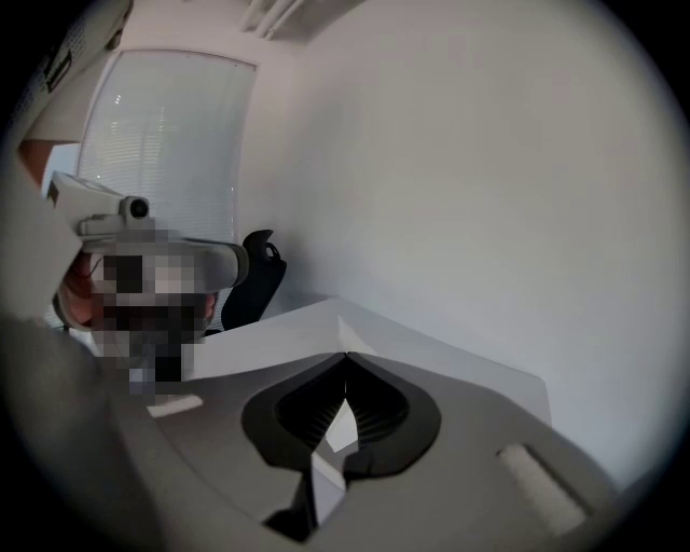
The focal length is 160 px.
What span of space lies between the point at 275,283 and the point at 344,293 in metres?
0.32

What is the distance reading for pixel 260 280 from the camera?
2.478 ft

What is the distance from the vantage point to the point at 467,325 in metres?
0.39

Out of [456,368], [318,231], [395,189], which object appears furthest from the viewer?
[318,231]

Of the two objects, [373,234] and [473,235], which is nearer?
[473,235]

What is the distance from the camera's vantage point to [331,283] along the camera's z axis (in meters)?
0.71

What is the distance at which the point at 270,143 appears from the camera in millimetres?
853

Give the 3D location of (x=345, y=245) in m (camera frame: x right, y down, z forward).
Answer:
(-0.005, -0.109, 0.641)

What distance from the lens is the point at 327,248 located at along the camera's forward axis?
70.5cm

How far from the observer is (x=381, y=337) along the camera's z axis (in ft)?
1.52

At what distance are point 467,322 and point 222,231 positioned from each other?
4.339ft

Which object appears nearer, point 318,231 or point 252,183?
point 318,231

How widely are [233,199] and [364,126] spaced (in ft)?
2.97

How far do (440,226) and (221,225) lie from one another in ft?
3.88

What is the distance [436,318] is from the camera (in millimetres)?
449

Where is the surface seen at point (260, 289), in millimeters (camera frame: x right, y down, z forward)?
(-421, 83, 736)

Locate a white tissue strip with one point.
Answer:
(335, 430)

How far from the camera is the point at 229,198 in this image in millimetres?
865
